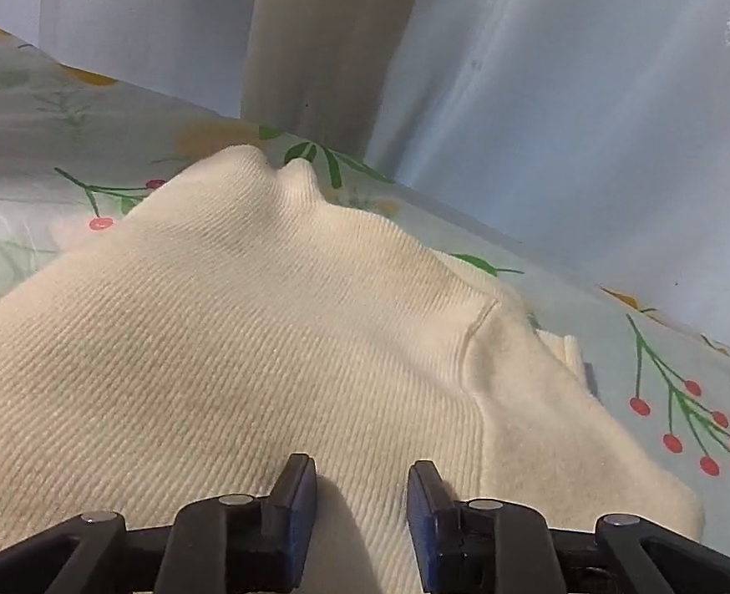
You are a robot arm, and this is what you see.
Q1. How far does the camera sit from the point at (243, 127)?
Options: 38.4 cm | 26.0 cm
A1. 38.4 cm

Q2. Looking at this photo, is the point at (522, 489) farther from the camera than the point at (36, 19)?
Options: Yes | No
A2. No

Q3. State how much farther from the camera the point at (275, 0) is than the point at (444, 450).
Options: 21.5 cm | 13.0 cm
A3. 21.5 cm

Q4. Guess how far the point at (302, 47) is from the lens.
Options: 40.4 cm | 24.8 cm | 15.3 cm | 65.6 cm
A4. 40.4 cm

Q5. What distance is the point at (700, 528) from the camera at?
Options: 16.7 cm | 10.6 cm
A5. 16.7 cm

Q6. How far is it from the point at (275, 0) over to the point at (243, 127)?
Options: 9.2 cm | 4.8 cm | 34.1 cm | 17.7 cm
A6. 9.2 cm

